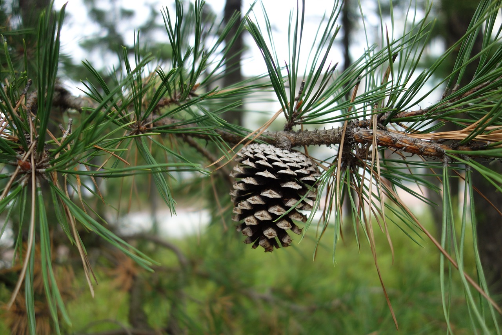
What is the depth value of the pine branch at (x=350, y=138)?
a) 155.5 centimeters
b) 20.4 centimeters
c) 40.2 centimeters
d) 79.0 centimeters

b

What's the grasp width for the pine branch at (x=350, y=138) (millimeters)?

10 millimeters.

